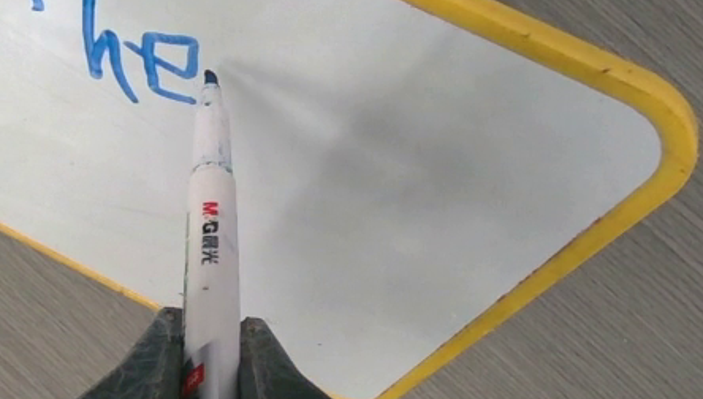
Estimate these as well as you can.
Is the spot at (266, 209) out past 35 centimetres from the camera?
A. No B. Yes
A
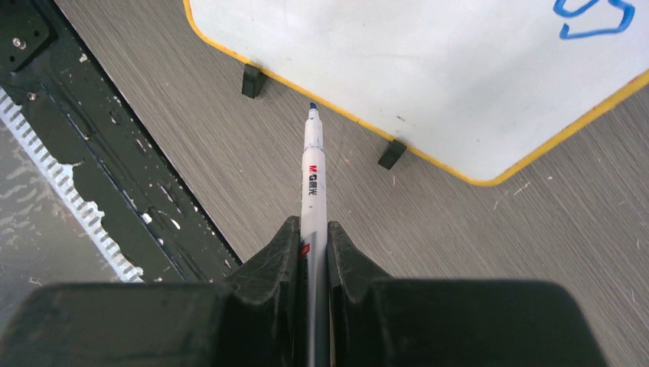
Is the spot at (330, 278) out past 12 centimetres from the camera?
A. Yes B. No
B
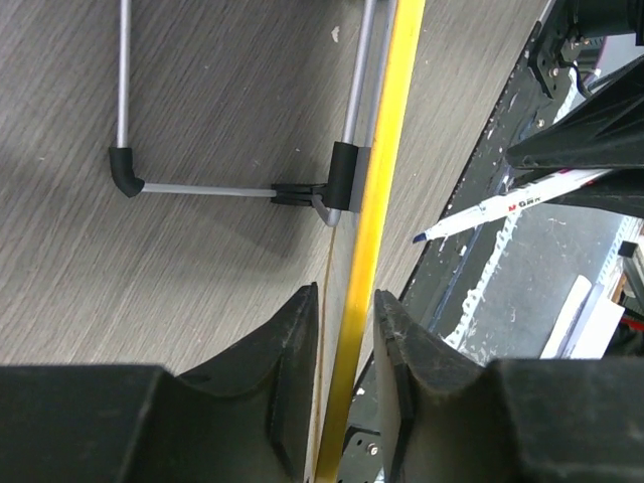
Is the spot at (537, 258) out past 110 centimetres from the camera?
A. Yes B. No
B
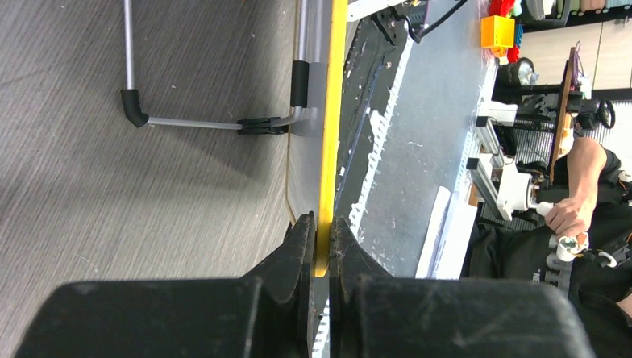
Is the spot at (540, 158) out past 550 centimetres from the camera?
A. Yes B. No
B
